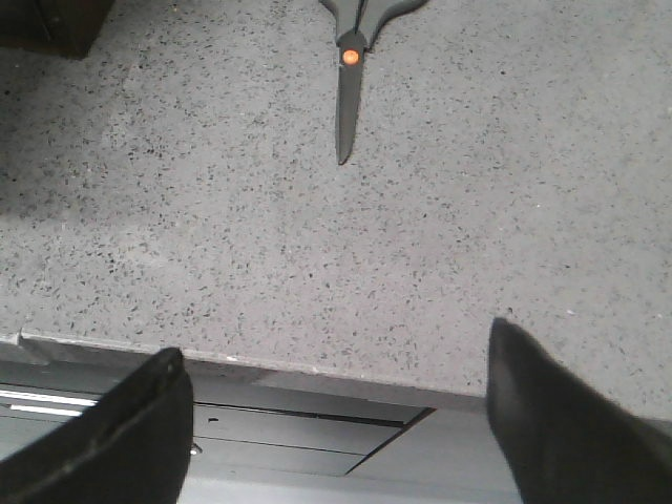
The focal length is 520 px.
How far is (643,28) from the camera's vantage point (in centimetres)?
38.5

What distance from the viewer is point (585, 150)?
0.321 metres

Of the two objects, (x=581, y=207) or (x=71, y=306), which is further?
(x=581, y=207)

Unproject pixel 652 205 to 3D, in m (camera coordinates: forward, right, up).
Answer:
(0.305, 0.187, 0.020)

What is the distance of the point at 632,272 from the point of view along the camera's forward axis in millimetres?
281

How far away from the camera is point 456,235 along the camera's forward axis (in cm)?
28.2

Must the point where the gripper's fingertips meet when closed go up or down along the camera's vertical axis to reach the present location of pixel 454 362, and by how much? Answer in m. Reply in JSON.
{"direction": "down", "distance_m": 0.027}

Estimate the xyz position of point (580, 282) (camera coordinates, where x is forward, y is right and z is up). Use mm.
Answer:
(275, 131, -23)

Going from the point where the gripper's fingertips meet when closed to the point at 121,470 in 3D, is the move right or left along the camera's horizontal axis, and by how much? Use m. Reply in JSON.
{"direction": "left", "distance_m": 0.036}

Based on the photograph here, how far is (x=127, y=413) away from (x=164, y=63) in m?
0.283

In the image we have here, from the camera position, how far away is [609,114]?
1.109 feet

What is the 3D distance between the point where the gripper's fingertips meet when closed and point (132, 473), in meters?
0.048

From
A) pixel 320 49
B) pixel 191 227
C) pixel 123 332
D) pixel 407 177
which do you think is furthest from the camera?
pixel 320 49

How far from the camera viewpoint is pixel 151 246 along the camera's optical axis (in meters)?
0.262

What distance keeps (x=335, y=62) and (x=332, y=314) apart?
0.174 meters

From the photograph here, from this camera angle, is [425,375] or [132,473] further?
[425,375]

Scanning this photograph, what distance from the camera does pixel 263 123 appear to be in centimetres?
30.7

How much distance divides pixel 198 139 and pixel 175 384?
21.7cm

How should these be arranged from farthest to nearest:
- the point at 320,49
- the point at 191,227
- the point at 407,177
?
the point at 320,49 → the point at 407,177 → the point at 191,227

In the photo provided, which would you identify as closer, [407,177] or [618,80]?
[407,177]

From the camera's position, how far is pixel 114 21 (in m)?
0.335

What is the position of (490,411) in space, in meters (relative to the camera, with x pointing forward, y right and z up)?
(0.117, 0.035, -0.038)

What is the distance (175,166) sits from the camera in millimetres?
286

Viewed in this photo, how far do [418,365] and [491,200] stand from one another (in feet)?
0.358

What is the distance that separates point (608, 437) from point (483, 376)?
17.8 centimetres

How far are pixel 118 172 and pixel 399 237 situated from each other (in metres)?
0.156

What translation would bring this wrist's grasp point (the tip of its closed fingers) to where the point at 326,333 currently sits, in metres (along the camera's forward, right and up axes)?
(0.132, -0.006, -0.013)
